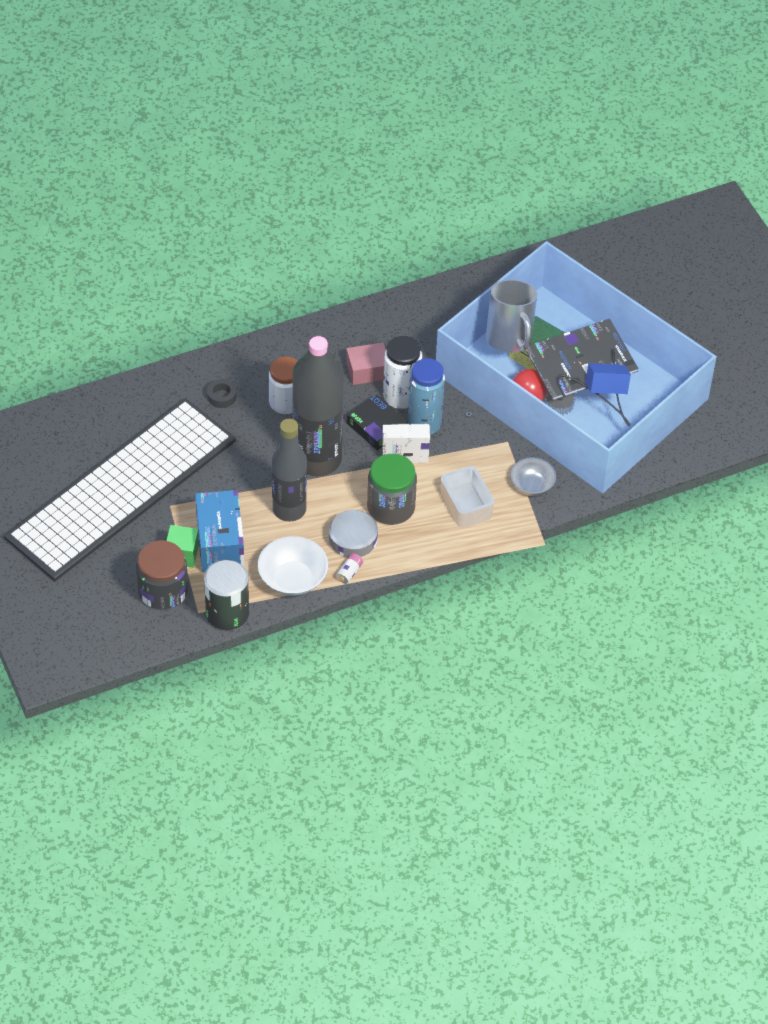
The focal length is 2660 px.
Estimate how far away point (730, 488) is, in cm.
571.3
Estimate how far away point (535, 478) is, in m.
4.72
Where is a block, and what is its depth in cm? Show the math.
Position in the image: (607, 378)
Edges: (586, 377), (629, 380)
Apparent size = sqrt((629 - 586)**2 + (380 - 377)**2) = 43 px
Physical size ~ 7.6 cm
Distance = focal length * physical size / apparent size = 2660 * 7.6 / 43 = 470.1 cm
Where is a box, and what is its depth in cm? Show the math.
Position in the image: (407, 441)
Edges: (382, 443), (429, 443)
Apparent size = 429 - 382 = 47 px
Physical size ~ 8.3 cm
Distance = focal length * physical size / apparent size = 2660 * 8.3 / 47 = 469.7 cm
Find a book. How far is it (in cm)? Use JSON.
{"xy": [577, 356], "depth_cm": 477.3}
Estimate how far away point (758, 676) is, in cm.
542.4
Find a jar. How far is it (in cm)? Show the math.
Position in the image: (162, 574)
Edges: (162, 540), (162, 608)
Apparent size = 608 - 540 = 68 px
Physical size ~ 11.7 cm
Distance = focal length * physical size / apparent size = 2660 * 11.7 / 68 = 457.7 cm
